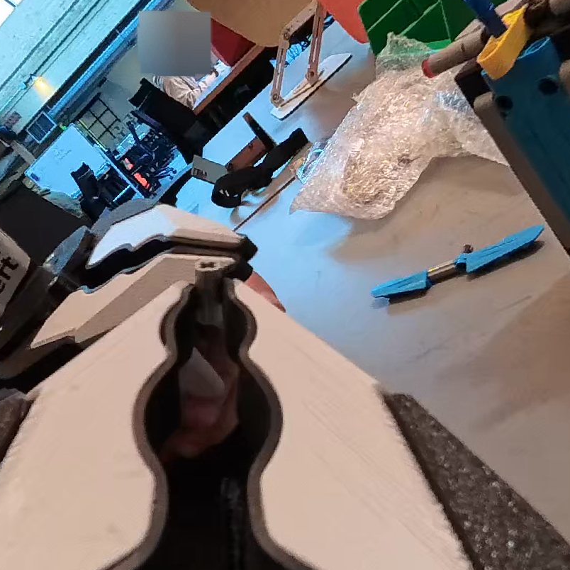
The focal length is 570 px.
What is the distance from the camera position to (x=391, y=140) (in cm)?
47.7

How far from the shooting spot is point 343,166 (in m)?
0.495

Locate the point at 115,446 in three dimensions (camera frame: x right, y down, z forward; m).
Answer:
(-0.025, 0.024, 0.080)

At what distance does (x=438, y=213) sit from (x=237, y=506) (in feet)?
0.779

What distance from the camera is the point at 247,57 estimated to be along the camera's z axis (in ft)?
9.348

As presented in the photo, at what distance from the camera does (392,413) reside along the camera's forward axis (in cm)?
9.3

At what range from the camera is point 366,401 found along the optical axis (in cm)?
9.5

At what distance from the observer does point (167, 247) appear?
0.174 m

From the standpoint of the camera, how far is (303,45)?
119.73 inches

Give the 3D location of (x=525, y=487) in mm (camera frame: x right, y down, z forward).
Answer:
(80, 69, 198)

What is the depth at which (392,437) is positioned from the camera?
0.087 m

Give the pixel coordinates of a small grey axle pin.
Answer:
(208,306)

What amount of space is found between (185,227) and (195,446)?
0.119 meters
